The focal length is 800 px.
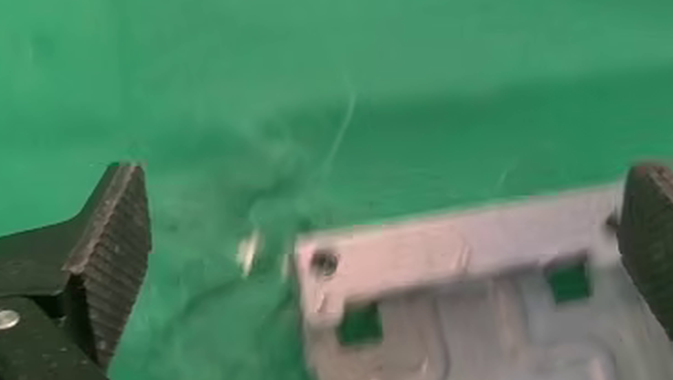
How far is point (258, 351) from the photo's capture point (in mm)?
253

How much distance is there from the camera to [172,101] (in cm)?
27.2

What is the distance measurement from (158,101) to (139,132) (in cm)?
1.2

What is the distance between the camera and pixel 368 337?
0.244 meters

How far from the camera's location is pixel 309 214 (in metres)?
0.264

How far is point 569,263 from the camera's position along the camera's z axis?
0.252 meters

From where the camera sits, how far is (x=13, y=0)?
0.277m

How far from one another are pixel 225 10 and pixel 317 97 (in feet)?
0.153

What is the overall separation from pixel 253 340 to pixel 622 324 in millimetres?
116

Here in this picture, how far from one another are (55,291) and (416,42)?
197 mm

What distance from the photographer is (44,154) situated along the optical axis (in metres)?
0.264

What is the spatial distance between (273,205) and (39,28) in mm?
103

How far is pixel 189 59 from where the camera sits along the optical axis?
276 millimetres

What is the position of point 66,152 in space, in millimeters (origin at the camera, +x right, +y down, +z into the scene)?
(-90, -13, 266)

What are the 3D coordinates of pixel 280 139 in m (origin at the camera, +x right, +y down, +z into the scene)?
(-0.019, -0.017, 0.271)

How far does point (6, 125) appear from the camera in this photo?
0.264m

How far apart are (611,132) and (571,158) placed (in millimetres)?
18

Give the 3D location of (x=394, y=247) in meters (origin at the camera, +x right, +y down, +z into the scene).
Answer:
(0.018, 0.017, 0.244)
